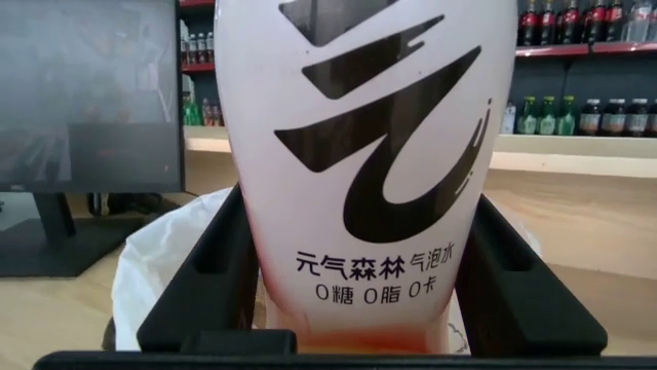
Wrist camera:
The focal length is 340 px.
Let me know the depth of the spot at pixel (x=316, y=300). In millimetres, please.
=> 79 mm
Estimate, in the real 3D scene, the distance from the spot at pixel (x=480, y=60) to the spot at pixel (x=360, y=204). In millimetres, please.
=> 33 mm
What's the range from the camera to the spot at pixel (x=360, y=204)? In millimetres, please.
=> 65 mm
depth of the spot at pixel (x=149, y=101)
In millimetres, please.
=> 513 mm
